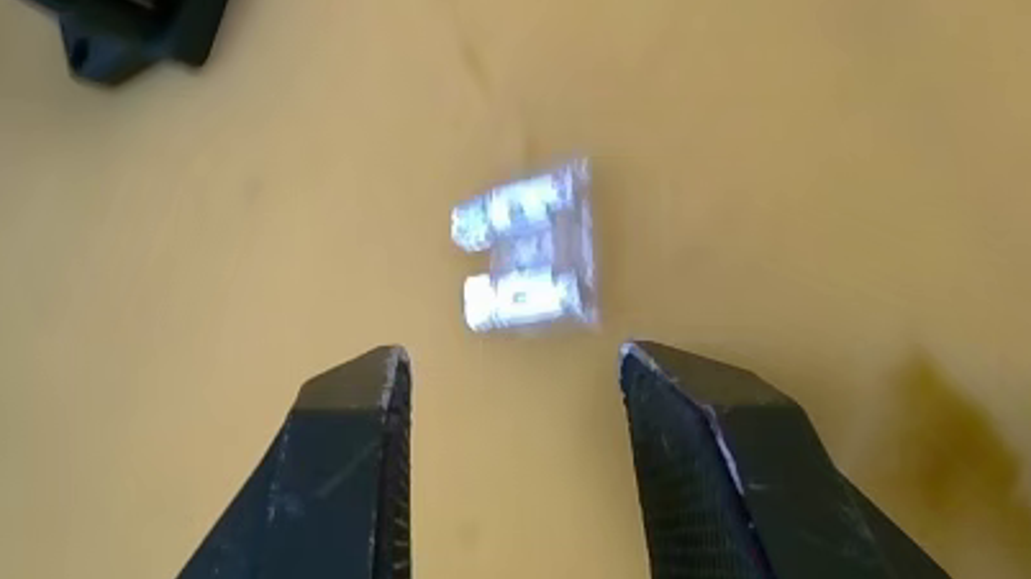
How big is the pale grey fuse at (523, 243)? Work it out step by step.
True size ≈ 1.8 cm
Edges: (519, 179), (530, 327)
Size in the image = sqrt((530 - 519)^2 + (327 - 179)^2) = 148 px
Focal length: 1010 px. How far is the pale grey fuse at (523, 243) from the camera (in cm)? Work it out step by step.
Depth = focal length * true size / size in the image = 1010 * 1.8 / 148 = 12.3 cm
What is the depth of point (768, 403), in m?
0.08
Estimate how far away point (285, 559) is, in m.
0.07
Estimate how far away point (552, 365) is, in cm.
11.3
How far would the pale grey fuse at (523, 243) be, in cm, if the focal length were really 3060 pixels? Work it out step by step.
Depth = focal length * true size / size in the image = 3060 * 1.8 / 148 = 37.2 cm
